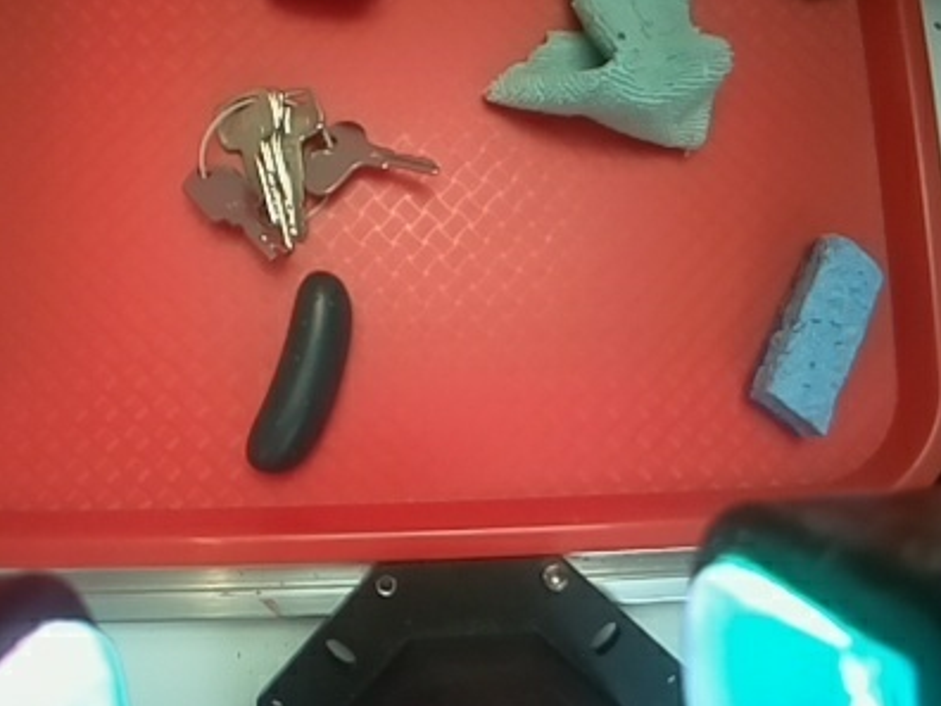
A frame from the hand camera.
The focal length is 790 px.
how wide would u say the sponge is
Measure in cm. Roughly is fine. I'd say 3 cm.
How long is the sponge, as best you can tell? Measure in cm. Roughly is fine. I'd guess 7 cm.
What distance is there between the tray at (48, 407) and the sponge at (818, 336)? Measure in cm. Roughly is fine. Looks like 28 cm.
